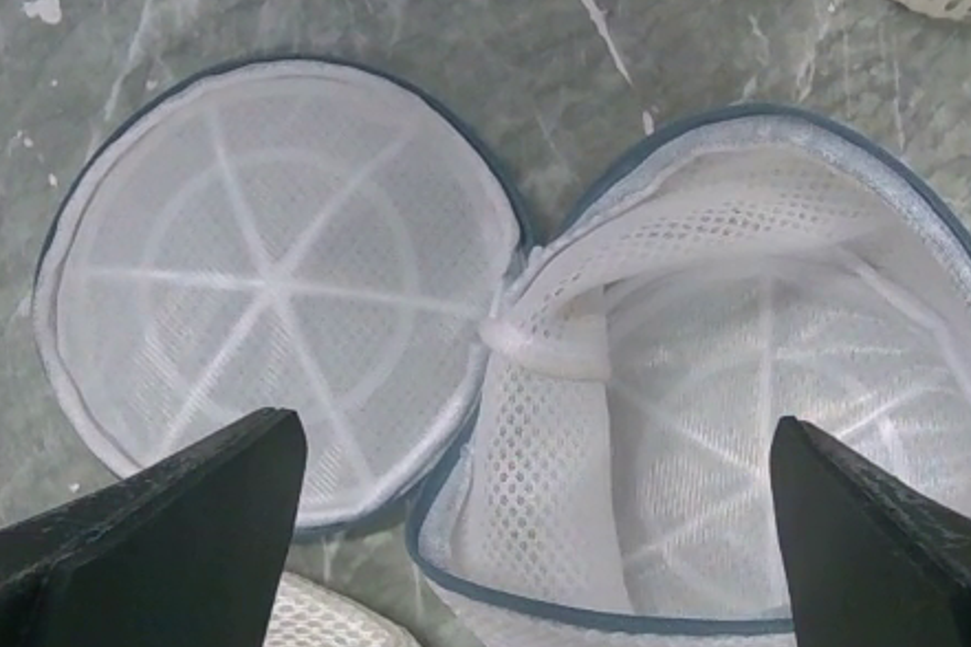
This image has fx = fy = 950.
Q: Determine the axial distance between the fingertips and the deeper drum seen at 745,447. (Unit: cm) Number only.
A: 9.3
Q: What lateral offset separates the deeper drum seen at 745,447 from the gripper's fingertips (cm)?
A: right 6.4
